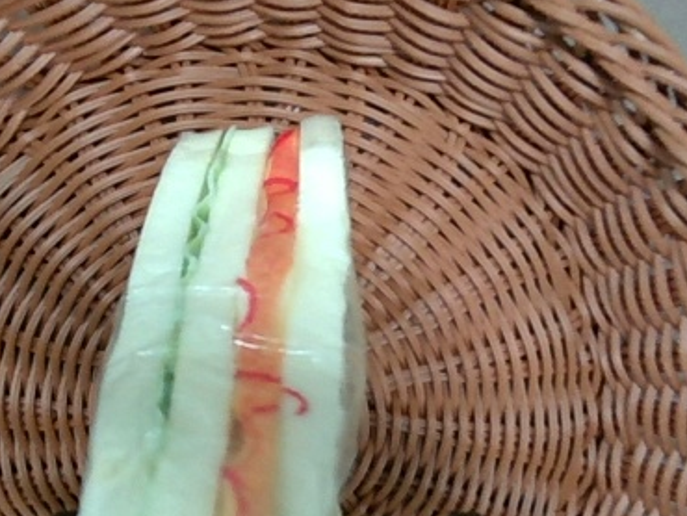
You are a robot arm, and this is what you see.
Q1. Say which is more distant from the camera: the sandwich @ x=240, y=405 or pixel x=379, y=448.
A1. pixel x=379, y=448

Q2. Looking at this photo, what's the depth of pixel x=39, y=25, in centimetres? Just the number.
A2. 19.3

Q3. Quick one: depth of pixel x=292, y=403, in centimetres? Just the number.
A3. 14.3

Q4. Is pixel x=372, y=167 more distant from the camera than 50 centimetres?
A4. no

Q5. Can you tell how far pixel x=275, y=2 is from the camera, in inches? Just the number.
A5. 7.9

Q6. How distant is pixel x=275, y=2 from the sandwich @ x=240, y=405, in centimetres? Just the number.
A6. 11.5

